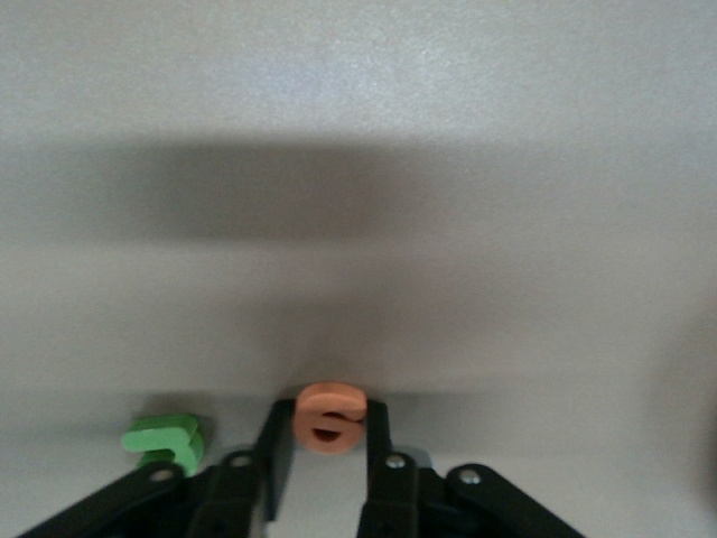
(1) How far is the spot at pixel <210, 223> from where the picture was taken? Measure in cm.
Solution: About 13.5 cm
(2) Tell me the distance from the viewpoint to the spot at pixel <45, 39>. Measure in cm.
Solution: About 11.9 cm
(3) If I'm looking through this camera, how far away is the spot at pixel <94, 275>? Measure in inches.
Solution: About 5.4 in
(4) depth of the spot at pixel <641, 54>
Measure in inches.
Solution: About 4.9 in
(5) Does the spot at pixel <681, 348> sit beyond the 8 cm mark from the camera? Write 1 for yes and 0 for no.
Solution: 1
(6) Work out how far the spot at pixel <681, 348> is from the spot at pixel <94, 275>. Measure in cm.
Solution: About 20.3 cm
